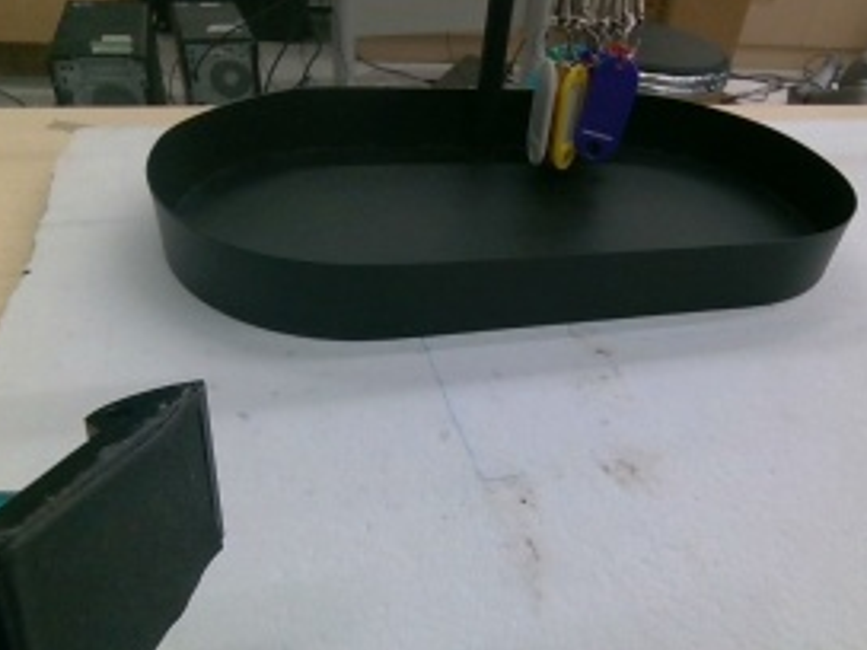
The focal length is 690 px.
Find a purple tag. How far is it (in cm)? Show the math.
Position in the image: (610, 93)
Edge pixels: (594, 161), (620, 56)
Size in the image = √((620 − 594)² + (161 − 56)²) = 108 px
Physical size ≈ 4.7 cm
Distance = focal length × physical size / size in the image = 690 × 4.7 / 108 = 30.0 cm
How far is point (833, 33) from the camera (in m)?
2.588
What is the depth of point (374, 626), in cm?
15.8
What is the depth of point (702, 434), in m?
0.218
